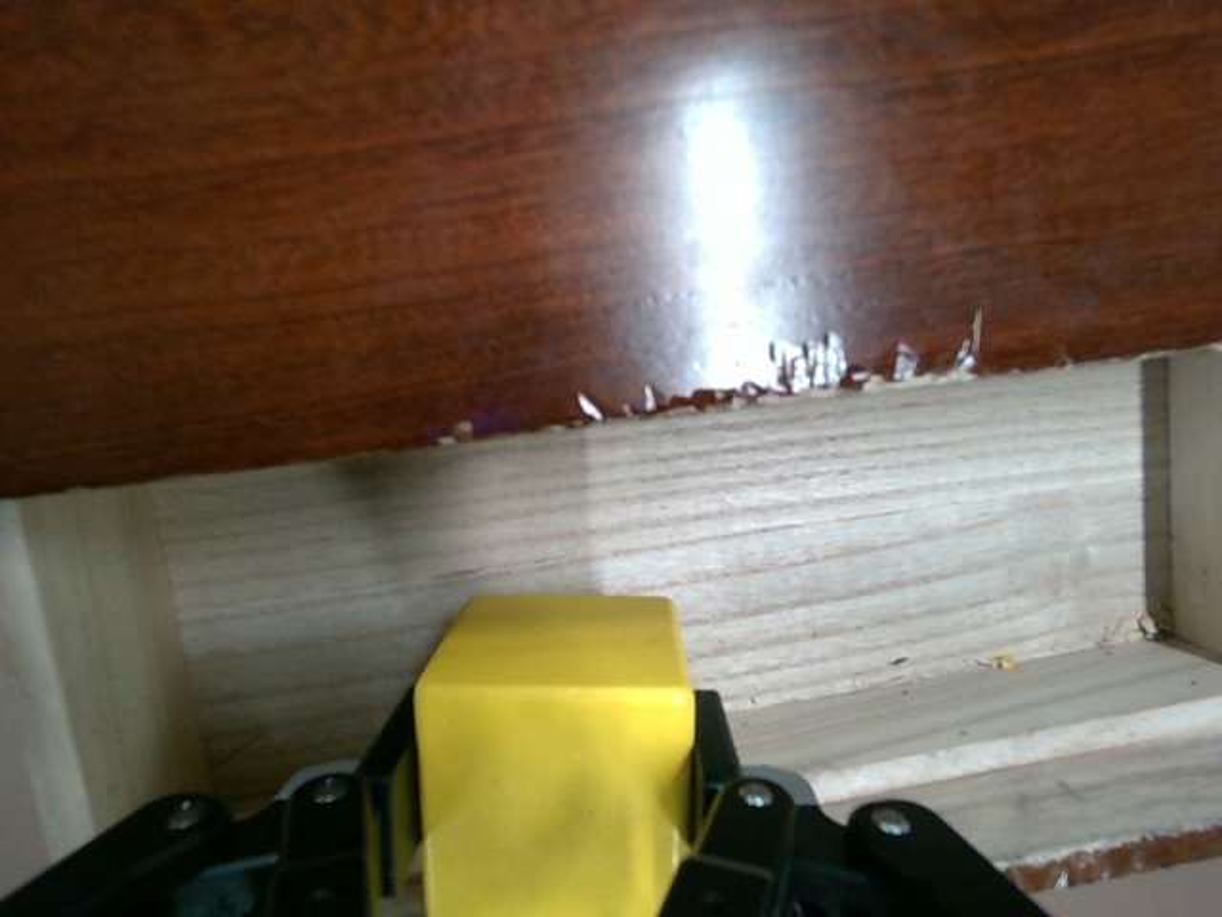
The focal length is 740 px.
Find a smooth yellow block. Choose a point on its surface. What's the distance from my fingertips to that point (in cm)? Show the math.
Where the fingertips would meet: pixel (567, 730), depth ≈ 16.4 cm
Smooth yellow block: pixel (554, 698), depth ≈ 12.8 cm
Ahead = object depth - fingertip depth = 12.8 - 16.4 = -3.6 cm
Right of the fingertips ≈ 0.0 cm
Down from the fingertips ≈ -1.9 cm
Straight-line distance = √(ahead² + right² + down²) = √((-3.6)² + 0.0² + (-1.9)²) = 4.1 cm
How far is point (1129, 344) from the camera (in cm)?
13.6
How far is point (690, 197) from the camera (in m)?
0.12
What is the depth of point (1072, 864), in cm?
16.7
